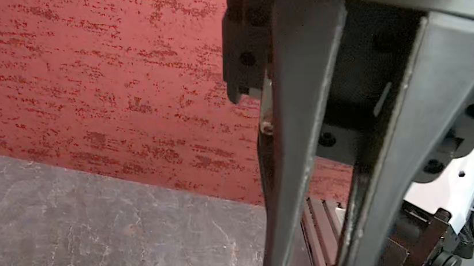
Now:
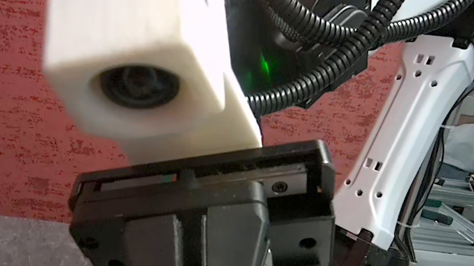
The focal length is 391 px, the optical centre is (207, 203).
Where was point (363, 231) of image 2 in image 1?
[440, 210]
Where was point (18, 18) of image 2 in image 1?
out of view
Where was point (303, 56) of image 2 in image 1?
moved
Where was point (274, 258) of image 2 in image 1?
moved
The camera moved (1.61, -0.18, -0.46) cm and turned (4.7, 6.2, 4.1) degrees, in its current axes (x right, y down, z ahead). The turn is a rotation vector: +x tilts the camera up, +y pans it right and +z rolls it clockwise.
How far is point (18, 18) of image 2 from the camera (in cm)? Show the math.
Match in image 1: out of view, so can't triangulate
Depth ≈ 60.9 cm
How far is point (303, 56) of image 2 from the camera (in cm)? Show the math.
Match in image 1: it moved, so can't triangulate
Depth ≈ 20.3 cm
